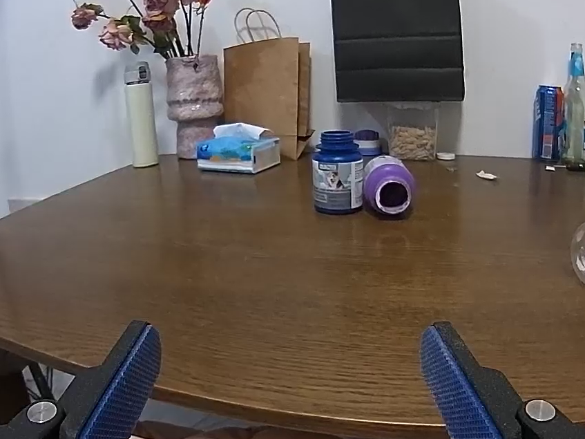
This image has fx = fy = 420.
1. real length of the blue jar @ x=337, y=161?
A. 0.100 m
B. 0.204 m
A.
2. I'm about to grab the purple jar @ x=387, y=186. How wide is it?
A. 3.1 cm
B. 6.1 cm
B.
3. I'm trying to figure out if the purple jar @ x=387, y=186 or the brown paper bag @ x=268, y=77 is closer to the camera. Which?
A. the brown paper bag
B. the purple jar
B.
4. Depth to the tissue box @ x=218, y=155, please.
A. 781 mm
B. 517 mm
A.
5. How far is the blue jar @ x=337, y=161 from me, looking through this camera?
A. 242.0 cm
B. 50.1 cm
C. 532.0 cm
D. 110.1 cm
B.
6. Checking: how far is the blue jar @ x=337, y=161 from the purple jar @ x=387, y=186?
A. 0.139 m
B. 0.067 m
B.
